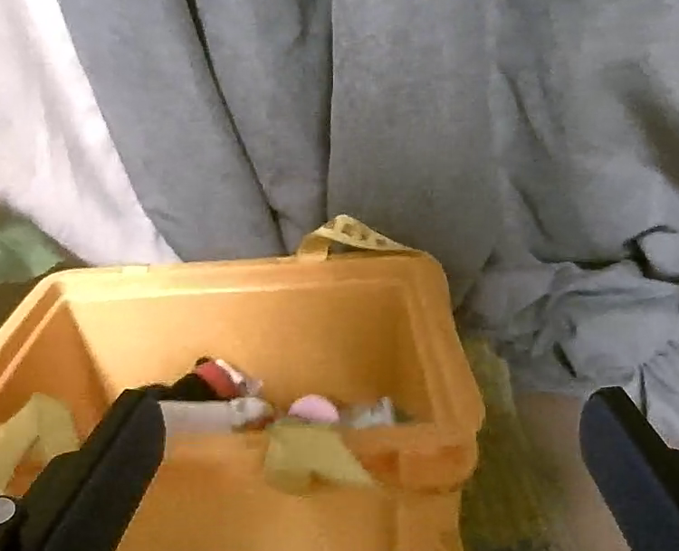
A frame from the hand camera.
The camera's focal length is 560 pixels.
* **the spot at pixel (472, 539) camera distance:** 33.1 cm
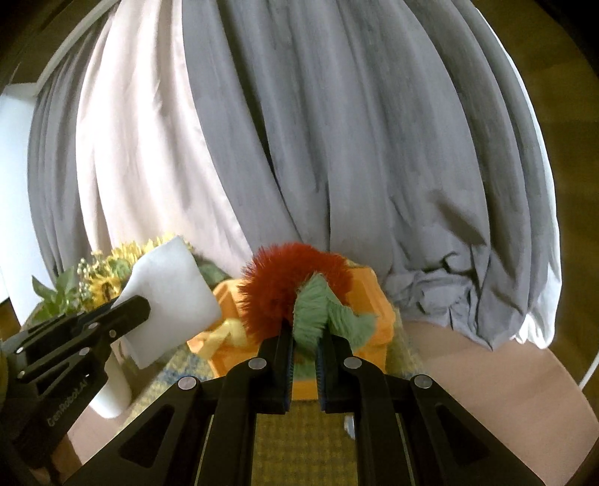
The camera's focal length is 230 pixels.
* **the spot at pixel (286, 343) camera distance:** 8.9 cm
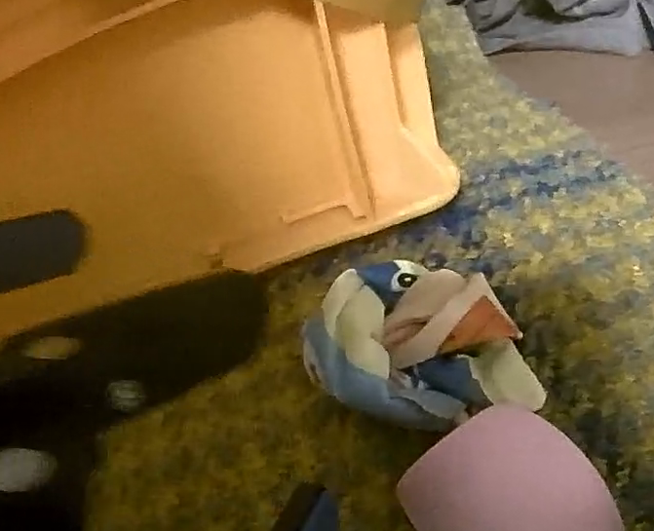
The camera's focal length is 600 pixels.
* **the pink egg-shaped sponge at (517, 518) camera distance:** 10.6 cm
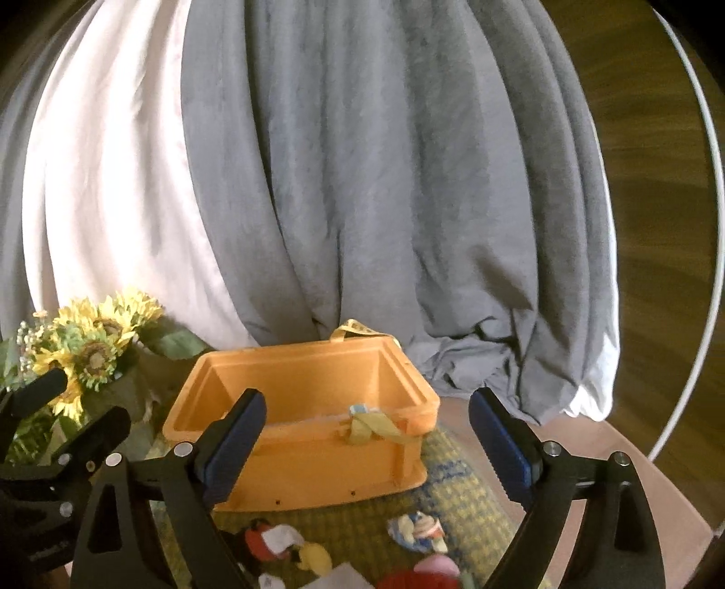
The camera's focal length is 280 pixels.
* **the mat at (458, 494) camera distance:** 28.8 cm
